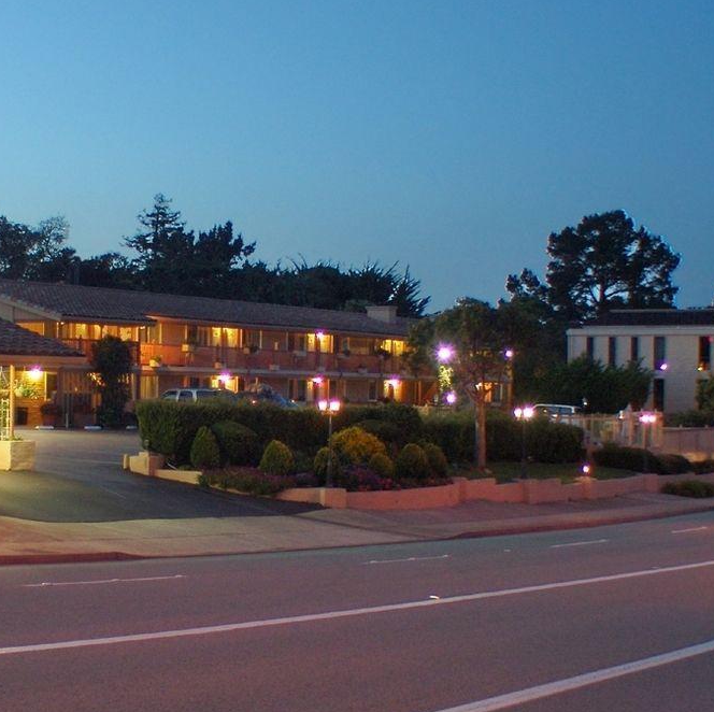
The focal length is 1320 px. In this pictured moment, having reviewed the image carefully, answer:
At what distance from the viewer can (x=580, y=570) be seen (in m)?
19.6

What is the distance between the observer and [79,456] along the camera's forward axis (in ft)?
122

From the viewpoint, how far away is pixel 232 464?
33387mm

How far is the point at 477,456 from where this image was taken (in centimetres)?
3798

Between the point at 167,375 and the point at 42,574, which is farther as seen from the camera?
the point at 167,375

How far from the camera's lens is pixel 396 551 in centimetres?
2390

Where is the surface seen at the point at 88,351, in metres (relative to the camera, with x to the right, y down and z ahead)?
(-11.86, -0.21, 57.88)

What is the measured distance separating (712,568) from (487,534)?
898cm

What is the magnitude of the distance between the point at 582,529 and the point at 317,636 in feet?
65.9

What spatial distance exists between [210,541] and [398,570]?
5.44 meters

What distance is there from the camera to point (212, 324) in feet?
217

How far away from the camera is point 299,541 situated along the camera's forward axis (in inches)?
962

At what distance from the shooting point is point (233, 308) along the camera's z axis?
229 ft

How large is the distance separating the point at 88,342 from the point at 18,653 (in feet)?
159

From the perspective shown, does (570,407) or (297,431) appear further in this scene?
(570,407)

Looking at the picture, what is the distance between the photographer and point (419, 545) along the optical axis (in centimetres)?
2560

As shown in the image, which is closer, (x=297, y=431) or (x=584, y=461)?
(x=297, y=431)

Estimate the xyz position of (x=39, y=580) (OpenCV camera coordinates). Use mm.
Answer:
(-4064, 2868, 16695)

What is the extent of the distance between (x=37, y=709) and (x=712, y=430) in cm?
4742

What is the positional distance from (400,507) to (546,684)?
69.7 ft

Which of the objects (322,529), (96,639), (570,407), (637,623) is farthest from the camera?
(570,407)

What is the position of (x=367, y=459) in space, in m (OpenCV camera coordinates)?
(0.25, 2.59, 32.80)

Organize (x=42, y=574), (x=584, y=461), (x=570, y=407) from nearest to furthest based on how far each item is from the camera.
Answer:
(x=42, y=574)
(x=584, y=461)
(x=570, y=407)
